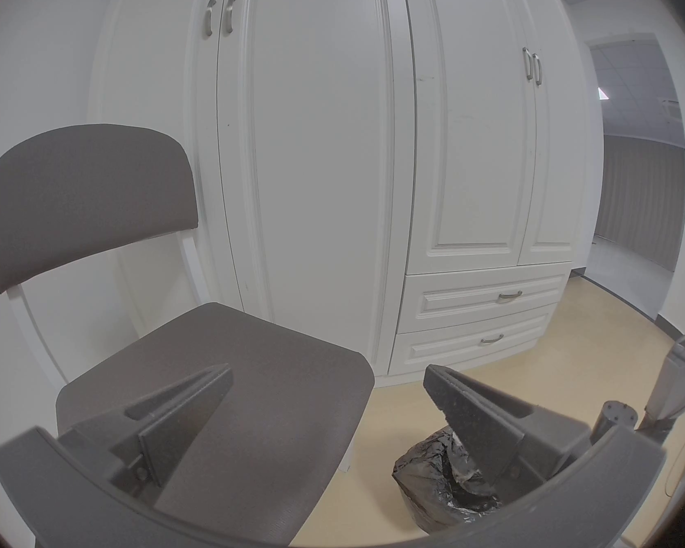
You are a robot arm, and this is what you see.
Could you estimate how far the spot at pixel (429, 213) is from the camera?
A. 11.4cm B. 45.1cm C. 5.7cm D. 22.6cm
B
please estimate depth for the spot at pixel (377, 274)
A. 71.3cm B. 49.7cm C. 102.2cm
B
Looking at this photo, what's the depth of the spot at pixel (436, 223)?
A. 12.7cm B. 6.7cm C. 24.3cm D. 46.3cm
D
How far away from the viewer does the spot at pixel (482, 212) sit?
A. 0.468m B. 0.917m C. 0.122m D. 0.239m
A
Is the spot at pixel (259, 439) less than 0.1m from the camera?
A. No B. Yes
A
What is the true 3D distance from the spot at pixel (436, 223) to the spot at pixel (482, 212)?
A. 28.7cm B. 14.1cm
B
